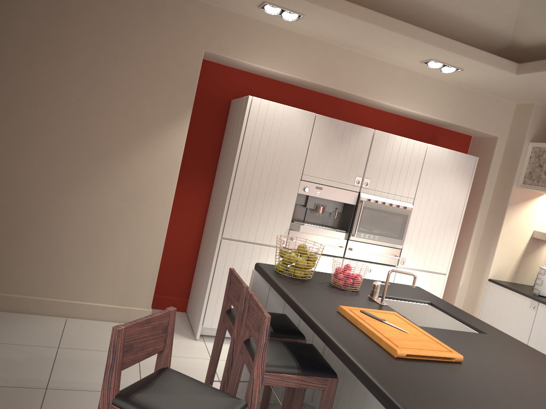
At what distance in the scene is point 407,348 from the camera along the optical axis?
2.15m

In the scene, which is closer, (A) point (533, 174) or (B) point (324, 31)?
(B) point (324, 31)

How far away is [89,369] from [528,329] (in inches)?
160

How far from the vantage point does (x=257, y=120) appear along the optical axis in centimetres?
419

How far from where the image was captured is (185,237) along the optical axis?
4.89 metres

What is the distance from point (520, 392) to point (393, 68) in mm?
3584

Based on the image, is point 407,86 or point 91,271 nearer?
point 91,271

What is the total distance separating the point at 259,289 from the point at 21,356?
5.82 ft

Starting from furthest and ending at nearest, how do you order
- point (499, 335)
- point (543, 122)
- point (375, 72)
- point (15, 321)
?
point (543, 122), point (375, 72), point (15, 321), point (499, 335)

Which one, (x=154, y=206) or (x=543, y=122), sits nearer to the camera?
(x=154, y=206)

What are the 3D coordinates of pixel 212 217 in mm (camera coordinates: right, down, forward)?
(-593, 150, 4632)

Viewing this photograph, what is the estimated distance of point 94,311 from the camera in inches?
168

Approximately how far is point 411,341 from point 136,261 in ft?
9.33

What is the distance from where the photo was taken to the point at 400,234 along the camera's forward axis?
15.7 feet

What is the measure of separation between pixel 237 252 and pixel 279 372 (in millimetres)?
2036

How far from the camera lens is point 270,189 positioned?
14.2 feet

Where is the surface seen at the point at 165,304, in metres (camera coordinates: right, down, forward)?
(-1.12, 1.07, 4.91)

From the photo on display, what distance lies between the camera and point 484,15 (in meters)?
3.98

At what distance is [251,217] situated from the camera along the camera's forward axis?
4.31 m

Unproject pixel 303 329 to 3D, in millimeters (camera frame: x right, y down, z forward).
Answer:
(224, 949, 3510)

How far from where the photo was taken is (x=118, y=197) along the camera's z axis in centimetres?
422

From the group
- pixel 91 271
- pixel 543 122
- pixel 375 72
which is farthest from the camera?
pixel 543 122

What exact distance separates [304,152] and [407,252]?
1547mm
